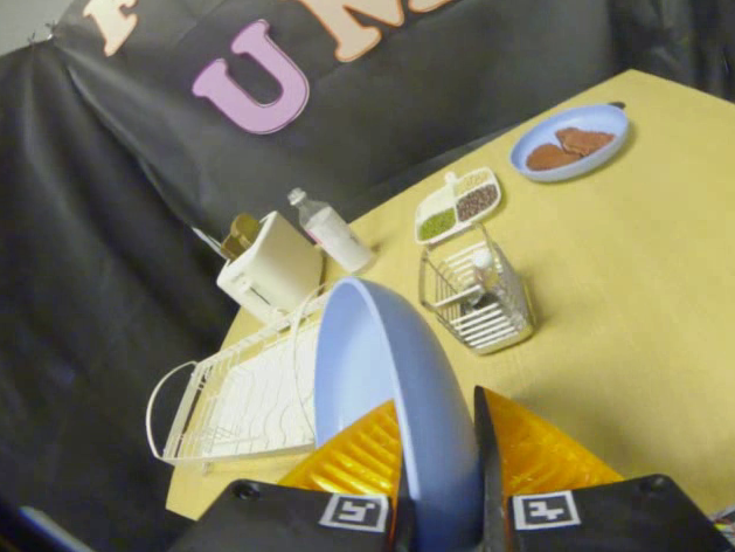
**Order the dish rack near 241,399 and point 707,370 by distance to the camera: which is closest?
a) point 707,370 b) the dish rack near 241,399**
a)

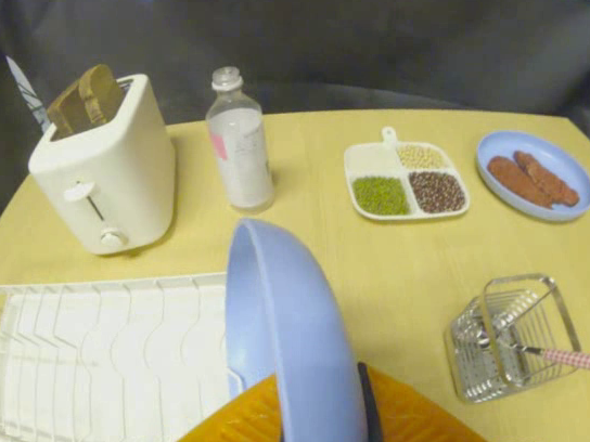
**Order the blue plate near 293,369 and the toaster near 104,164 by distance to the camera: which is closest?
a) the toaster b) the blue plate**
b)

